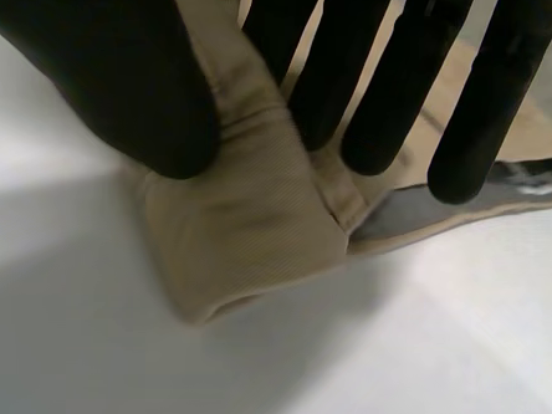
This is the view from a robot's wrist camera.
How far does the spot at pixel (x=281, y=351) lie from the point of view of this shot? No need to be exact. about 25 cm
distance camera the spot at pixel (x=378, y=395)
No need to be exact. about 26 cm
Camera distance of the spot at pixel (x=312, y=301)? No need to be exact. about 28 cm
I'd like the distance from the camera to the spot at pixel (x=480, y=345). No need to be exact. about 31 cm
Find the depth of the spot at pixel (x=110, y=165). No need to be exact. about 28 cm
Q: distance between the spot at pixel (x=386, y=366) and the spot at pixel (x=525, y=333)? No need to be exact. about 12 cm
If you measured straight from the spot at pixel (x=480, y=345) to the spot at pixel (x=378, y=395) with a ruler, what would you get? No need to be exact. about 9 cm
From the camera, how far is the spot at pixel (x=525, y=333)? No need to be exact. about 33 cm
